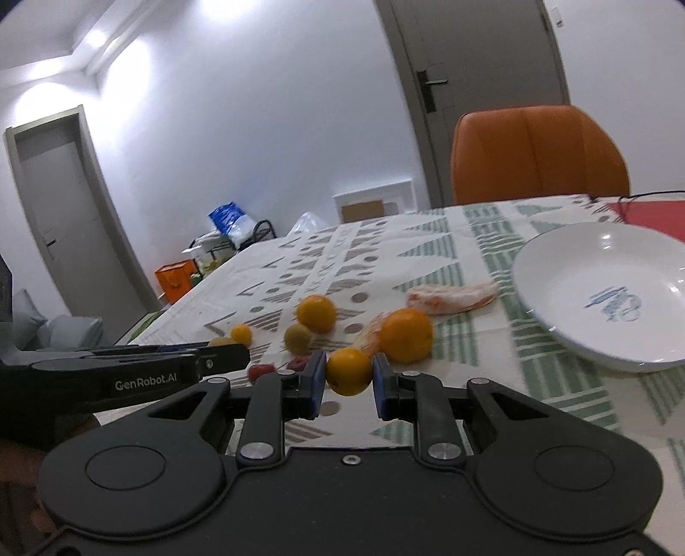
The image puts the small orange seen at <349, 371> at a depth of twelve centimetres.
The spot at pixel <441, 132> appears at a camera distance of one hundred fifty centimetres.
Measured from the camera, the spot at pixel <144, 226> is two hundred thirty-five centimetres away.
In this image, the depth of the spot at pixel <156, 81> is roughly one hundred sixty-five centimetres.
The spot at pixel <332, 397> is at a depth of twenty-three centimetres.
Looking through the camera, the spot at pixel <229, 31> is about one hundred forty-one centimetres away.
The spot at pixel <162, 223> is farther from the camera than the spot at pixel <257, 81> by seventy centimetres.
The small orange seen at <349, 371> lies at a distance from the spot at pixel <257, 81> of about one hundred ninety-nine centimetres.
